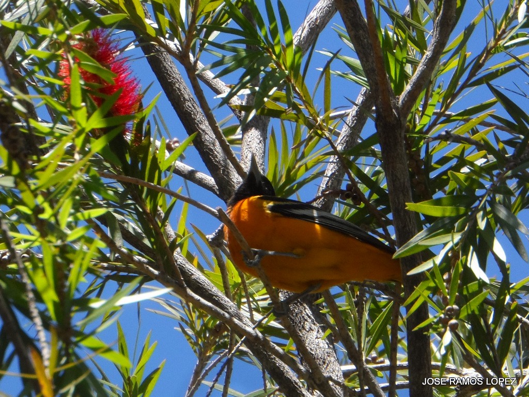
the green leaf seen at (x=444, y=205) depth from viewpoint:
0.50 metres
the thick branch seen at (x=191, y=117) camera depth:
0.70 metres
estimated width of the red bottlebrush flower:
0.04 metres
